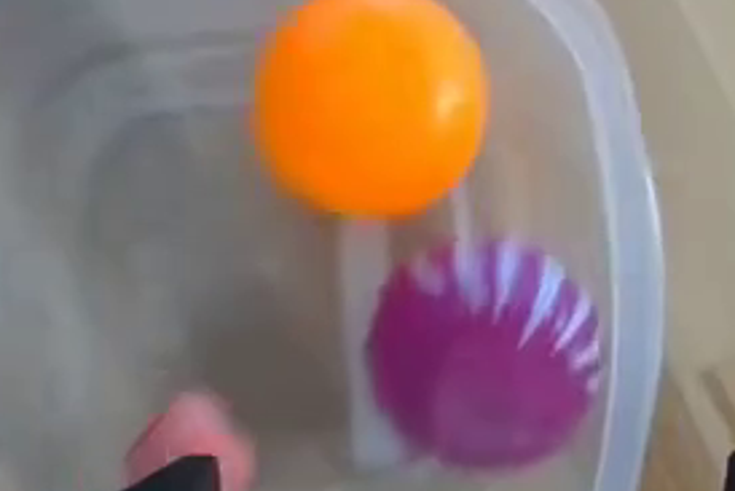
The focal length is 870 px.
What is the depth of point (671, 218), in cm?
23.7
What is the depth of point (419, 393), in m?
0.20
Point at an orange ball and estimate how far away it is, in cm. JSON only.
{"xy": [371, 97], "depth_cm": 18.0}
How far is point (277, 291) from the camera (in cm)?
22.7
